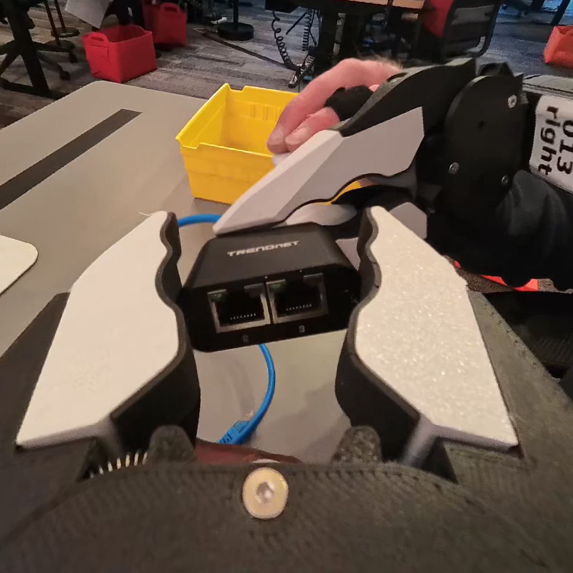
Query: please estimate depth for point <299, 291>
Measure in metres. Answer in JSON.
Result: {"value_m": 0.106}
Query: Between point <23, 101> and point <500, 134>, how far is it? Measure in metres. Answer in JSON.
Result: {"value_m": 2.857}
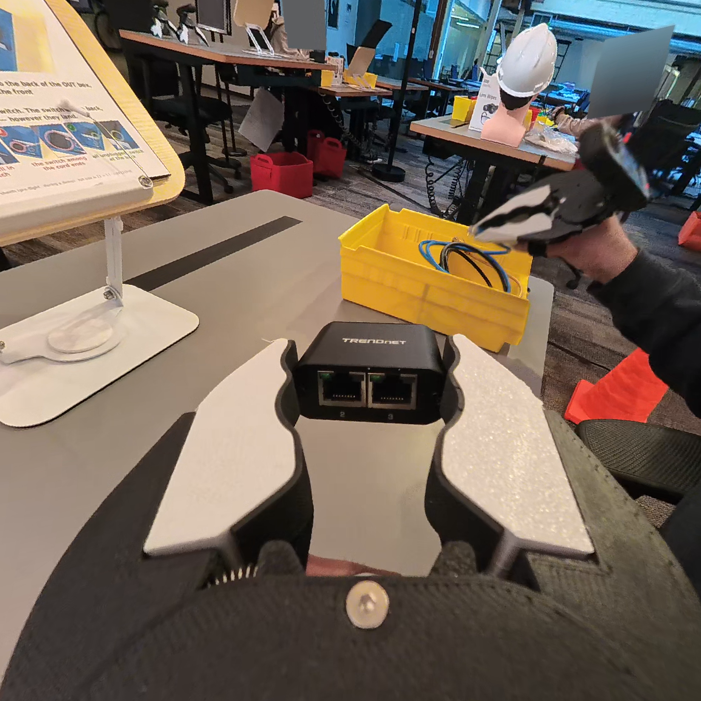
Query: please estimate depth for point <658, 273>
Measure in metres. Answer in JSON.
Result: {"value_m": 0.402}
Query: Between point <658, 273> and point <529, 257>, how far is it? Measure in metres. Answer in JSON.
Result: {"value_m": 0.202}
